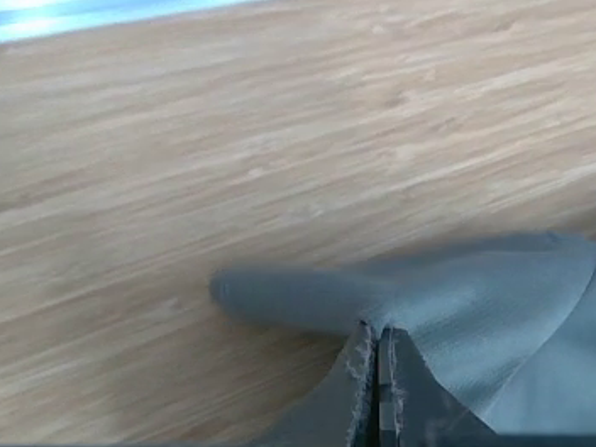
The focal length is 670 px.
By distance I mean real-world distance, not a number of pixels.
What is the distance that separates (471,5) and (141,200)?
0.173 meters

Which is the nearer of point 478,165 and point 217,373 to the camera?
point 217,373

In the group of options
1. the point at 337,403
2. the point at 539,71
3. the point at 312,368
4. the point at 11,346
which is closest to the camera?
the point at 337,403

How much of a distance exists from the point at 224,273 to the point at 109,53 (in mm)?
88

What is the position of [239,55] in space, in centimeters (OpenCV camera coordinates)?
(-2.1, -6.5, 26.5)

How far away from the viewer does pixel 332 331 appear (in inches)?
8.75

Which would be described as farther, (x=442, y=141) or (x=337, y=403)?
(x=442, y=141)

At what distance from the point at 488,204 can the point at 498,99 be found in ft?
0.165

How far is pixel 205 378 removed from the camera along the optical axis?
24.3 cm

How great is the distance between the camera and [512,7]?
0.310 metres

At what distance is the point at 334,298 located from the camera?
8.77 inches

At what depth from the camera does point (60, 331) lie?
232mm

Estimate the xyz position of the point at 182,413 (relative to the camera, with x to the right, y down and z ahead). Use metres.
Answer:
(-0.040, 0.067, 0.239)

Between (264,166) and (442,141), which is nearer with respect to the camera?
(264,166)

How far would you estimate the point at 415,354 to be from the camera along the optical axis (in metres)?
0.124

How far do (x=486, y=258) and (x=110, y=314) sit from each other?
0.142m

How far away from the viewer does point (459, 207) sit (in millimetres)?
285

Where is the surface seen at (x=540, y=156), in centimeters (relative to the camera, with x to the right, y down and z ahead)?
(11.4, -3.2, 30.2)

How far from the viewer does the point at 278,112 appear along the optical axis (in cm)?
26.7

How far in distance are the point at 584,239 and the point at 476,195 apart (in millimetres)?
58

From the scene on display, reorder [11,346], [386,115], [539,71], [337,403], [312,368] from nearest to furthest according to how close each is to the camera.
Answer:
[337,403]
[11,346]
[312,368]
[386,115]
[539,71]

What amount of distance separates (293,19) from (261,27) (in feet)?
0.047

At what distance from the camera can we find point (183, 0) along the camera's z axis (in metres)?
0.264
